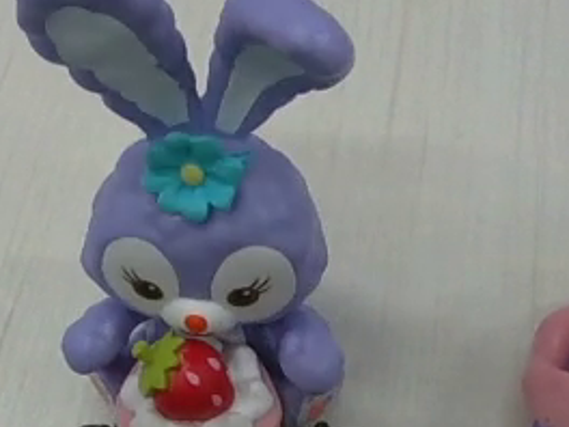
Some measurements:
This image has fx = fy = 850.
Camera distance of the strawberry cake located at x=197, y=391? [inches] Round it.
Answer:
around 5 in
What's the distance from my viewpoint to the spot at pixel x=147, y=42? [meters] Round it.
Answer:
around 0.10 m
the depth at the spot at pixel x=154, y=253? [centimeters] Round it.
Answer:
around 11 cm
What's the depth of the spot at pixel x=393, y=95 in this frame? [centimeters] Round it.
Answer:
around 19 cm
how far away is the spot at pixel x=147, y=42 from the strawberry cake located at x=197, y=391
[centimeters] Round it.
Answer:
around 5 cm
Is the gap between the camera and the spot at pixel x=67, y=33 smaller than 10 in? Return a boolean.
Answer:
true
